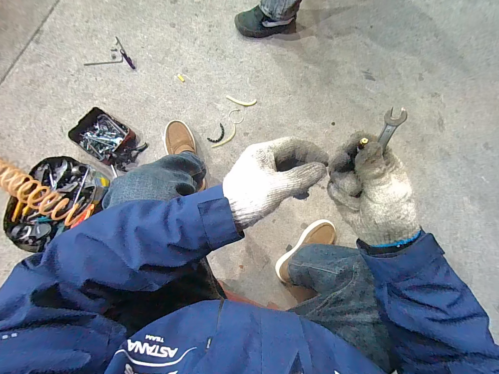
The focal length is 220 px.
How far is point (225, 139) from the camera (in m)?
0.860
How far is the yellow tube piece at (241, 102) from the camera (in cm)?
89.2
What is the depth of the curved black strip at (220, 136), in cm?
86.2
